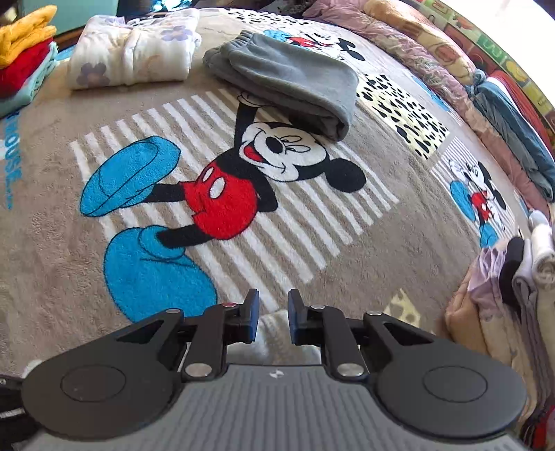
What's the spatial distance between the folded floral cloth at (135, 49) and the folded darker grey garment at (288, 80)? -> 0.24 m
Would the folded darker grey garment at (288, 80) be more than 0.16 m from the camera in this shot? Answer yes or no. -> yes
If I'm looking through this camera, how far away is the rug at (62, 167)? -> 0.22 m
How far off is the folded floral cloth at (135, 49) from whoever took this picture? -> 0.27 m
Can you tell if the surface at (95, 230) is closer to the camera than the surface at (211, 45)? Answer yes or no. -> yes
